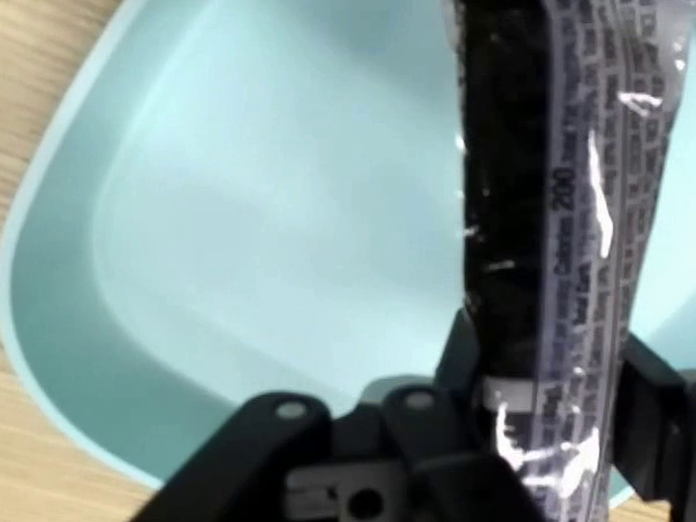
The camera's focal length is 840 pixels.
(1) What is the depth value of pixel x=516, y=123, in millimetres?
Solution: 127 millimetres
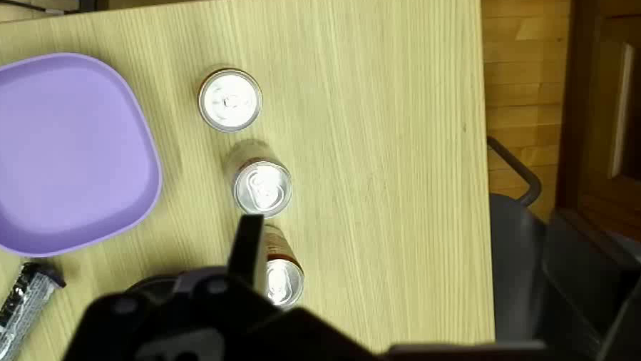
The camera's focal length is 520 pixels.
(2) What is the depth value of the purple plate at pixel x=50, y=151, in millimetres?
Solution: 513 millimetres
